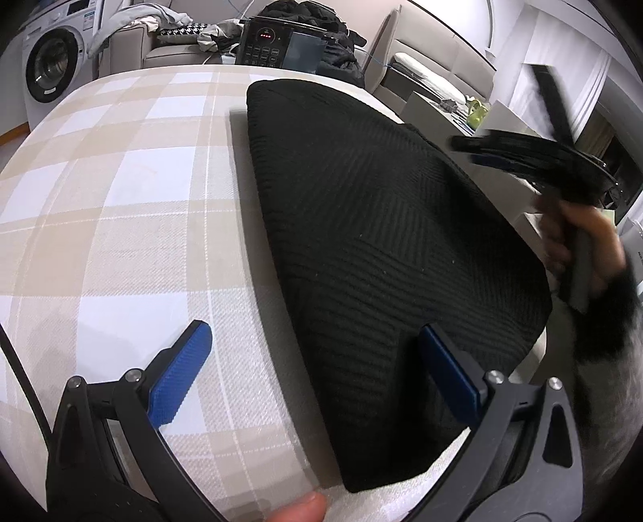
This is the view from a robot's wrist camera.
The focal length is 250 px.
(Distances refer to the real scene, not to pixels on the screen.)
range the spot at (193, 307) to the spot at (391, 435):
0.127 m
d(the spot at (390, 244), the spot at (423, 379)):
0.083 m
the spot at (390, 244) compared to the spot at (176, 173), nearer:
the spot at (390, 244)
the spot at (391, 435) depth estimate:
0.090 m
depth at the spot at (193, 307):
0.129 m
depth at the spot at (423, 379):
0.105 m
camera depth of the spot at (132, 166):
0.183 m
